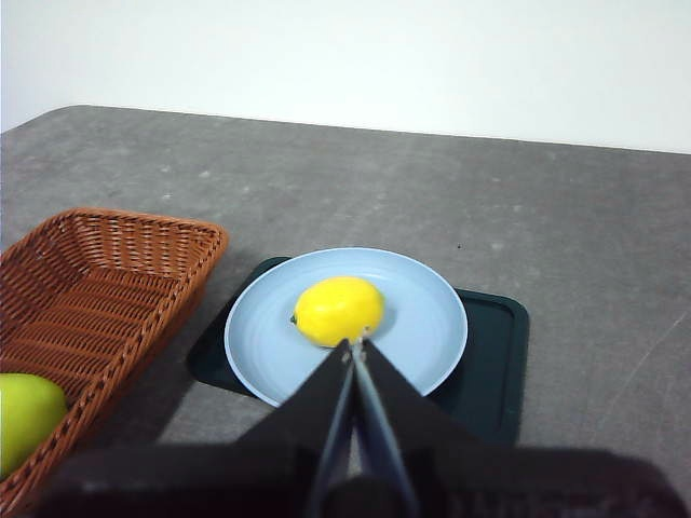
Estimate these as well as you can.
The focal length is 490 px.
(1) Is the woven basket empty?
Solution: No, something green is in it.
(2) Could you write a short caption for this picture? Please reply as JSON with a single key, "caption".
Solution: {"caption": "A yellow lemon on a light-blue plate beside a brown woven basket on a grey table"}
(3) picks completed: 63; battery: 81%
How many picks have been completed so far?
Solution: So far, 63 picks have been completed.
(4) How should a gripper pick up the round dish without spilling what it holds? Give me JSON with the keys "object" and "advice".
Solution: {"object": "plate", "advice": "Take the fruit off first, then grip the rim gently and keep the plate level while lifting."}
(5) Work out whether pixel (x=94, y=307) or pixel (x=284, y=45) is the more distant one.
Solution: Pixel (x=284, y=45).
